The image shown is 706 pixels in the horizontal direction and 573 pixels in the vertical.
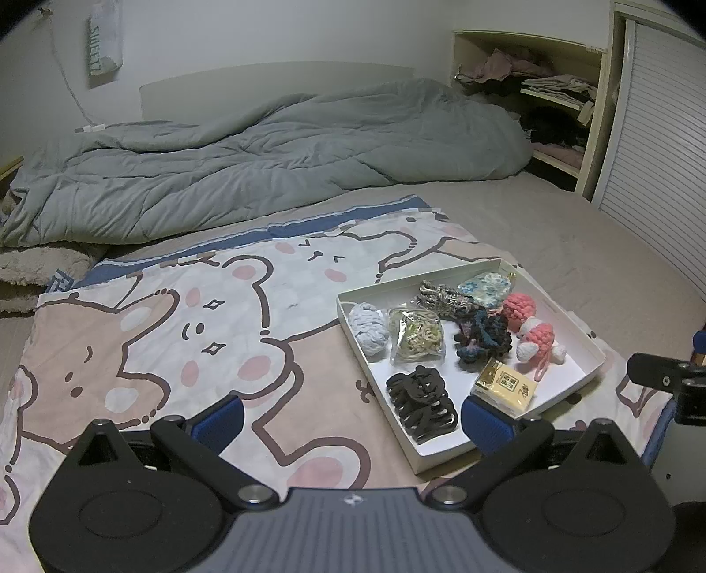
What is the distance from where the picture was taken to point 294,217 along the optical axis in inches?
30.66

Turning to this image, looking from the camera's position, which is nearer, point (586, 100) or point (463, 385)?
point (463, 385)

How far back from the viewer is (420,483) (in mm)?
312

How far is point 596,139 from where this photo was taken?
0.777 metres

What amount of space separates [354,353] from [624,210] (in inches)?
44.55

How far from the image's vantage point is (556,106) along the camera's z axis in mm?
996

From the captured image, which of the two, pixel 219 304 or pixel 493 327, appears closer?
pixel 493 327

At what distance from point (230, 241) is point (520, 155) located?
1.091 metres

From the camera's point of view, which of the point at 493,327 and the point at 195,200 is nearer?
the point at 493,327

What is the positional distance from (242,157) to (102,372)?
0.714 metres

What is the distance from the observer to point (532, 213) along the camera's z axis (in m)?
0.844

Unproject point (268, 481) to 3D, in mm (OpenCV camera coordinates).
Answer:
(-89, 168, 309)

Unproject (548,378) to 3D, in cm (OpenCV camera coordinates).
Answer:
(27.7, 8.0, 40.4)

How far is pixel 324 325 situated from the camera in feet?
1.618

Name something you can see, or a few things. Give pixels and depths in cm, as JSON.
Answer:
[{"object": "bear-print blanket", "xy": [177, 318], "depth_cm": 49.0}]

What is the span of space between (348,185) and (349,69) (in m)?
0.690

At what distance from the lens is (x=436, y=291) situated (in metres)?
0.484

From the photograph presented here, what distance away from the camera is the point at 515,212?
844 mm
